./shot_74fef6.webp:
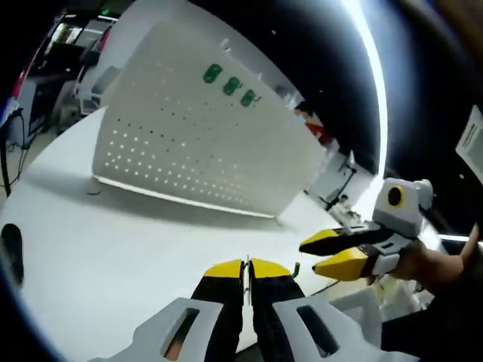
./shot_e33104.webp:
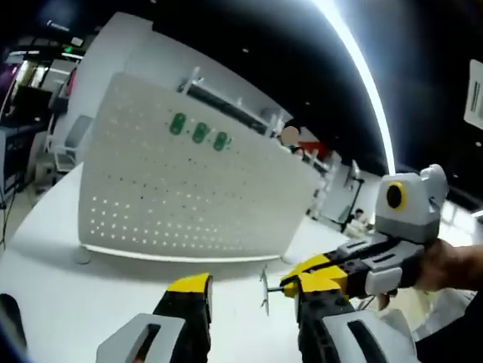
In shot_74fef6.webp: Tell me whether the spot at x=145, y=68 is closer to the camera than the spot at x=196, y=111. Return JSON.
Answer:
{"result": true}
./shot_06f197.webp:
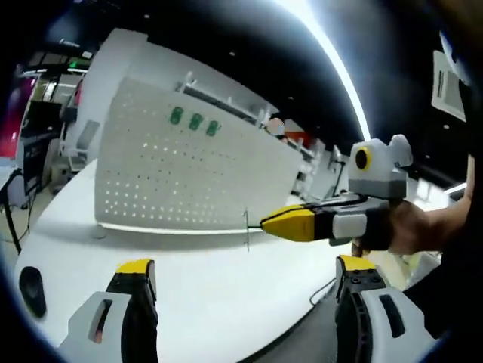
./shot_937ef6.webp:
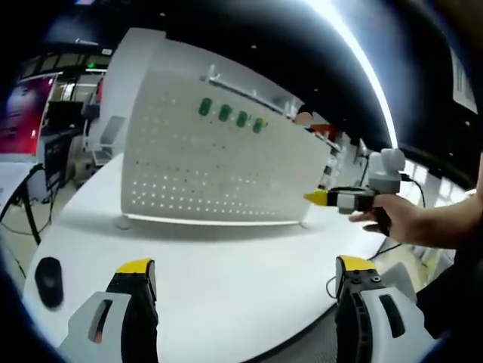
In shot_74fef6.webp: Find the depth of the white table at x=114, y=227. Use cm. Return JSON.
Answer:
{"result_cm": 21.3}
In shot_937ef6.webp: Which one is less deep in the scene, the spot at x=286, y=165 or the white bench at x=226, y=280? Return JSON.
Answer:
{"result": "white bench at x=226, y=280"}
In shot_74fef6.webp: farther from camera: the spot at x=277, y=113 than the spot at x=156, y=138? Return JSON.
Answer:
{"result": true}
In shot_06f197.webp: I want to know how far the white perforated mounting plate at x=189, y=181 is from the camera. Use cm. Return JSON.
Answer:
{"result_cm": 41.1}
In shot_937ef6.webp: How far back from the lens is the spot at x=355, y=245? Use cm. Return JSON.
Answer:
{"result_cm": 60.5}
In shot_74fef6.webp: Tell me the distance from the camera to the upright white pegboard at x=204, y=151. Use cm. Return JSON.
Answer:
{"result_cm": 36.3}
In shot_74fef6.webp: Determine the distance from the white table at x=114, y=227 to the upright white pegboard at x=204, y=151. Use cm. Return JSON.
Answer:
{"result_cm": 25.9}
